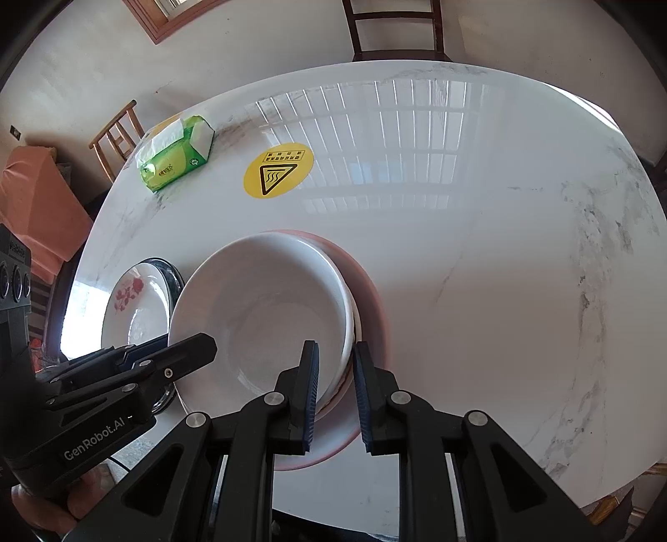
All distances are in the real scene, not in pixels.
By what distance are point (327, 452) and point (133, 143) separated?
159.3 centimetres

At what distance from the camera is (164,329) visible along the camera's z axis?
0.812 feet

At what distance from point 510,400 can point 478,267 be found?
0.400 feet

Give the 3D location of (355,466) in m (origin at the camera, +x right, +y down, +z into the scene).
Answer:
(0.019, 0.154, 0.176)

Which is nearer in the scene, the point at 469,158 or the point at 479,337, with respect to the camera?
the point at 479,337

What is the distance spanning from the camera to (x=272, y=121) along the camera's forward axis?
0.35 metres

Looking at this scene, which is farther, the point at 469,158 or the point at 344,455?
the point at 469,158

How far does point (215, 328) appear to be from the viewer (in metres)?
0.16

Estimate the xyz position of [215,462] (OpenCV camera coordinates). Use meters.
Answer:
(-0.037, 0.057, 0.061)

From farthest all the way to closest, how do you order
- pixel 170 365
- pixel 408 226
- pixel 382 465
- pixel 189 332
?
pixel 408 226 → pixel 382 465 → pixel 189 332 → pixel 170 365

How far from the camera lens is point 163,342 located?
0.14m

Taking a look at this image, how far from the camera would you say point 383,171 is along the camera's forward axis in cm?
26.3

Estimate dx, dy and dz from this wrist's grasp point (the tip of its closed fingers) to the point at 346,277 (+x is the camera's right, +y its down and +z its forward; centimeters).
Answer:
(0.7, -4.0, 1.6)

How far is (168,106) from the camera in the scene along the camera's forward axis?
3.031 ft

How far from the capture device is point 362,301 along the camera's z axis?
0.14 meters

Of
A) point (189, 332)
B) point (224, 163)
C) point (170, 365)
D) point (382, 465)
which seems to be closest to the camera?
point (170, 365)

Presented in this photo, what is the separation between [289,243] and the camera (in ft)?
0.46

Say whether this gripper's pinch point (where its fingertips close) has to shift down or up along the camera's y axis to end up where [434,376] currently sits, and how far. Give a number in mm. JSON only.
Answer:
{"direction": "down", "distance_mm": 39}

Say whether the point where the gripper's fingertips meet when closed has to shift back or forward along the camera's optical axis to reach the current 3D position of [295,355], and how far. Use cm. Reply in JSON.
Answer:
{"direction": "forward", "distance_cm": 3.1}

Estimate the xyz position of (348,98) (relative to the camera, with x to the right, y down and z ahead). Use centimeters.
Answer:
(2.5, -29.4, 33.0)

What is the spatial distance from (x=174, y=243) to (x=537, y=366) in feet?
1.47

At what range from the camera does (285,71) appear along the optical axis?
32.16 inches

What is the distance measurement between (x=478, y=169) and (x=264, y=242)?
24.7 centimetres

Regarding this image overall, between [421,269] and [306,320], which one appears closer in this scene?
[306,320]

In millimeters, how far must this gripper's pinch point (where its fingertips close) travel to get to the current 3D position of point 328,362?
25

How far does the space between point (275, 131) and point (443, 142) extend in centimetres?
24.4

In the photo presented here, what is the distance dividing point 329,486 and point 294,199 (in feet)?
0.97
